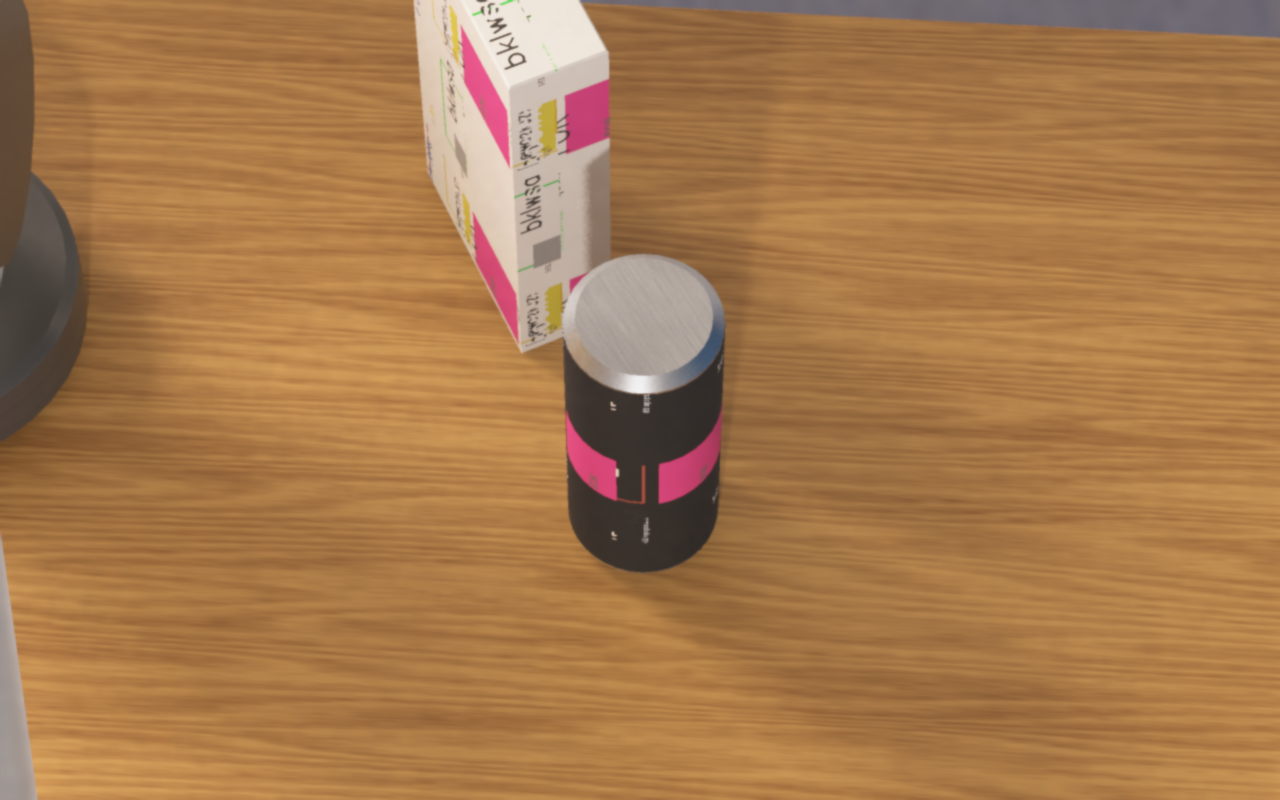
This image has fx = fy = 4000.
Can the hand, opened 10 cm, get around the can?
yes
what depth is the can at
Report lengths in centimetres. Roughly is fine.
~130 cm
